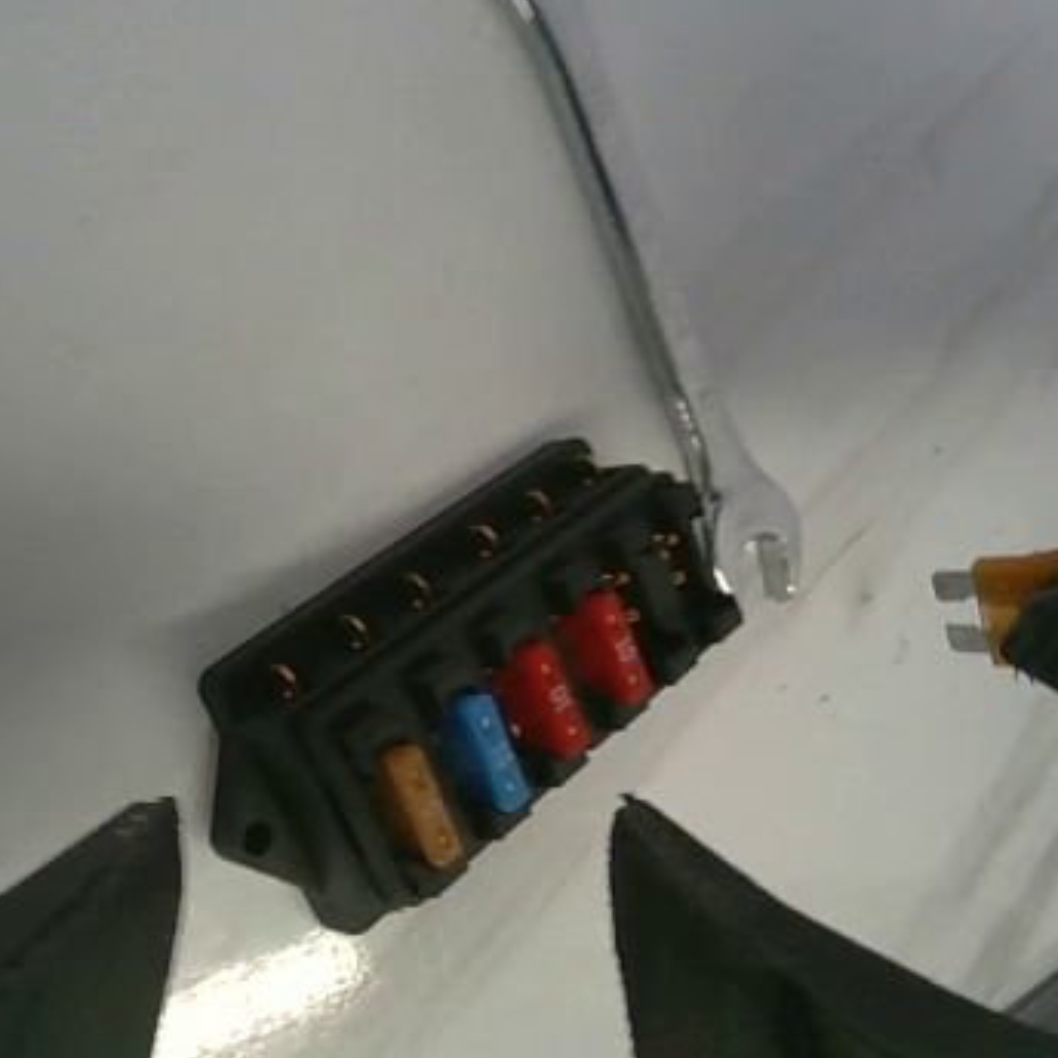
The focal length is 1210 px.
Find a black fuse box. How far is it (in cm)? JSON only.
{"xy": [398, 724], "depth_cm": 17.9}
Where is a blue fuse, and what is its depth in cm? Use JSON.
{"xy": [478, 748], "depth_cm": 18.3}
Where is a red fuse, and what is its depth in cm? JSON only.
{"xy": [601, 641], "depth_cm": 20.0}
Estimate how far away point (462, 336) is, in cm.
22.4
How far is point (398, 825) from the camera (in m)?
0.18
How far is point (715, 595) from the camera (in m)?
0.23
